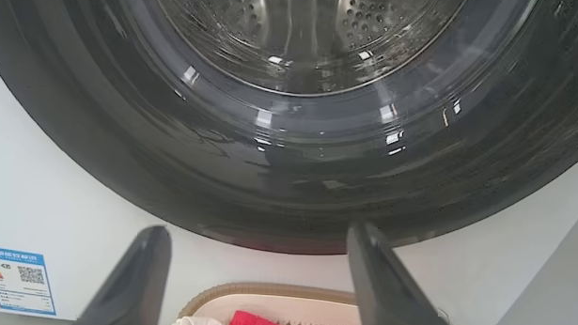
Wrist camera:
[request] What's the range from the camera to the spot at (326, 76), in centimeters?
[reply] 40.7 centimeters.
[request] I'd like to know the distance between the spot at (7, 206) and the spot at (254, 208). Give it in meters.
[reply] 0.256 meters.
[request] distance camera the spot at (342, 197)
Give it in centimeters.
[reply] 39.4 centimeters.
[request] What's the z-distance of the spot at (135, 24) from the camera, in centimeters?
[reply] 35.1 centimeters.
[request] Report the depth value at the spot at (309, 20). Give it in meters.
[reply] 0.385 meters.
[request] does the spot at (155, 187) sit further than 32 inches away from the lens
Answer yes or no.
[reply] No.
